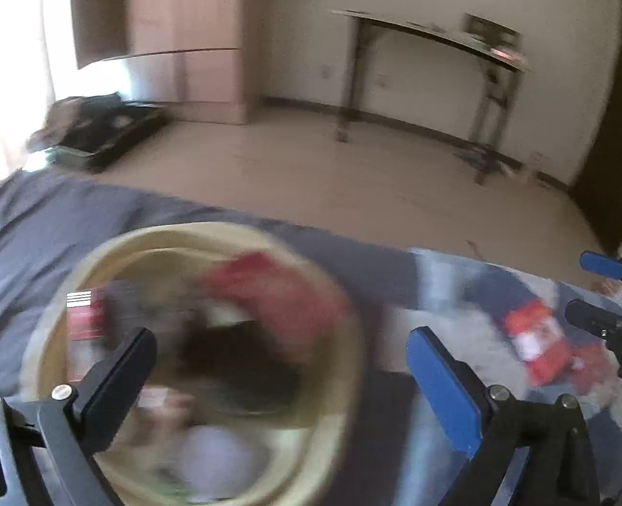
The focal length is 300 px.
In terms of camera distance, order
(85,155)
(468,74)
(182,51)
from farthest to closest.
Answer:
(468,74) > (182,51) > (85,155)

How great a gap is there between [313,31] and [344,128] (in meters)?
0.610

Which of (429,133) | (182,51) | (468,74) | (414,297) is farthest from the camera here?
(429,133)

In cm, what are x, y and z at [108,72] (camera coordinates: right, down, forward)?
(-112.8, -103.8, 113.8)

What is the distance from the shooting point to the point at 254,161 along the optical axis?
1170mm

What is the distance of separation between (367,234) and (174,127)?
1135 mm

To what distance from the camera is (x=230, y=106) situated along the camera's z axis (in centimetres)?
130.6

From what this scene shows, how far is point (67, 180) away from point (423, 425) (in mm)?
523

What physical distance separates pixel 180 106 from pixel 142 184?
60.4cm

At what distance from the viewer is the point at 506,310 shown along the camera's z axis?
0.815ft

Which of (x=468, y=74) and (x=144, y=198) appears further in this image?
(x=468, y=74)

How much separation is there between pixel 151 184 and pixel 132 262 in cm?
95.0

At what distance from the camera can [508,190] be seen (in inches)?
52.39

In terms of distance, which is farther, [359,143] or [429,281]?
[359,143]

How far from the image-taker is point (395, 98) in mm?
1483

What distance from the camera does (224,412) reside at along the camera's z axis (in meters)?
0.171

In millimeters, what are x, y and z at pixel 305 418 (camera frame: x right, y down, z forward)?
(-1, 109, 172)

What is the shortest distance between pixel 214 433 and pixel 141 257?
160mm

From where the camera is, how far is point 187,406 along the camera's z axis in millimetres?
166

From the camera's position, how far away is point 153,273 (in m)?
0.226

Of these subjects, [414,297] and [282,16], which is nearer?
[414,297]

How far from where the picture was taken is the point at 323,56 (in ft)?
4.528

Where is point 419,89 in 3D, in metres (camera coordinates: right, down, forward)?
(0.645, -0.920, 1.412)
